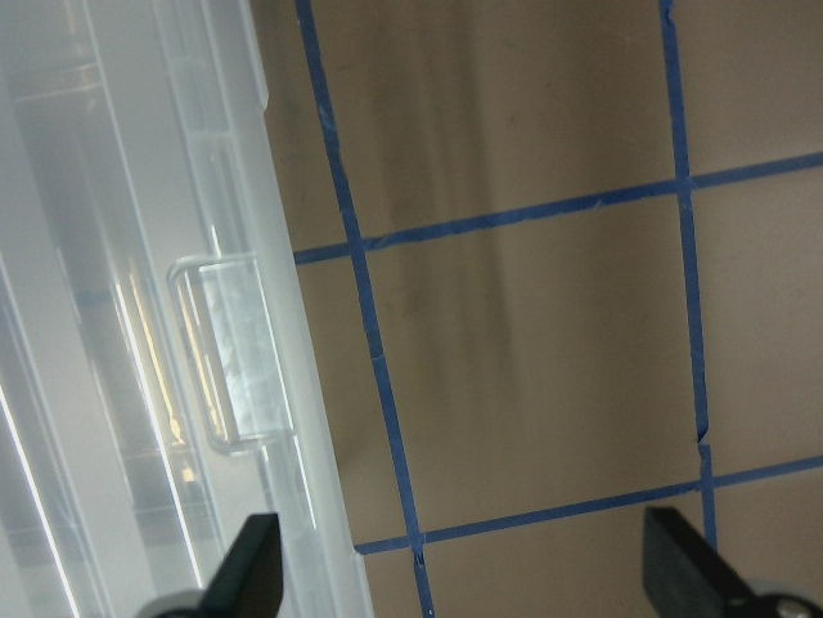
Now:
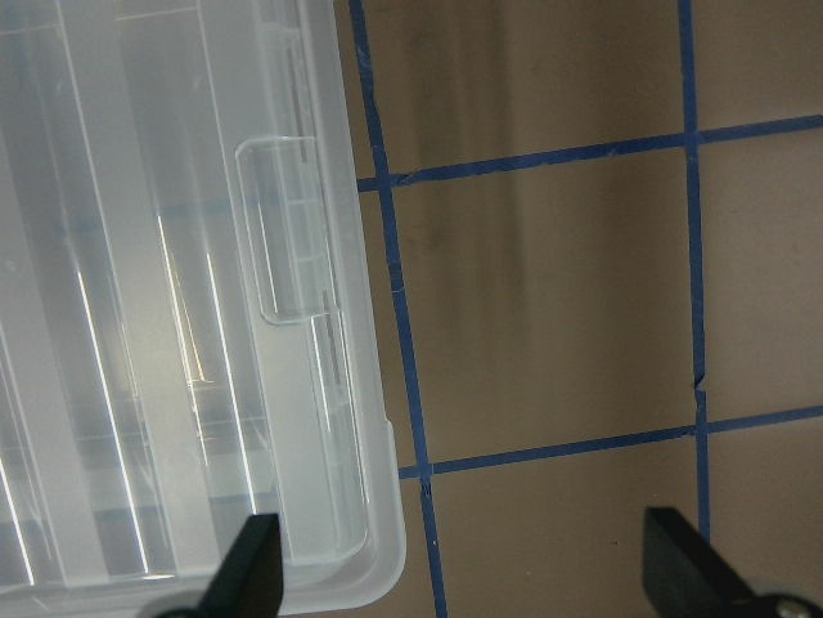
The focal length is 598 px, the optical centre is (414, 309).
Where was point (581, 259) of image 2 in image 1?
[571, 316]
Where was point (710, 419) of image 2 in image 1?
[716, 473]
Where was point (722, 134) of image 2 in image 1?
[716, 177]
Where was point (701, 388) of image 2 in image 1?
[705, 442]
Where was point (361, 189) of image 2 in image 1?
[334, 258]
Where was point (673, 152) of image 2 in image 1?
[664, 200]
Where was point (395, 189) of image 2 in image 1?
[368, 254]
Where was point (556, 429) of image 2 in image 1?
[552, 492]
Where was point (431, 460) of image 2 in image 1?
[422, 529]
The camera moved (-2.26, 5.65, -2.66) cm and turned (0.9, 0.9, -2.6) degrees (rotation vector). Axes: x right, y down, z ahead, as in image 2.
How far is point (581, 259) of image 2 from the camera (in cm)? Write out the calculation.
In image 1: (571, 316)
Lens distortion: small
With the camera's turn undone = (571, 316) rotated by (-0.9, -0.9, 2.6) degrees = (560, 332)
Parallax in y = 332 - 259 = 73 px
Pixels from centre = 332 - 309 = 23 px
Depth = (focal length · move down - pixels from centre · move ahead) / parallax = (598 · 5.65 - 23 · (-2.66)) / 73 = (3378.7 - (-61.18)) / 73 = 3439.88 / 73 = 47.1 cm
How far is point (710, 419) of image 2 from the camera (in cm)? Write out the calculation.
In image 1: (716, 473)
Lens distortion: small
With the camera's turn undone = (716, 473) rotated by (-0.9, -0.9, 2.6) degrees = (698, 495)
Parallax in y = 495 - 419 = 76 px
Pixels from centre = 495 - 309 = 186 px
Depth = (focal length · move down - pixels from centre · move ahead) / parallax = (598 · 5.65 - 186 · (-2.66)) / 76 = (3378.7 - (-494.76)) / 76 = 3873.46 / 76 = 51.0 cm
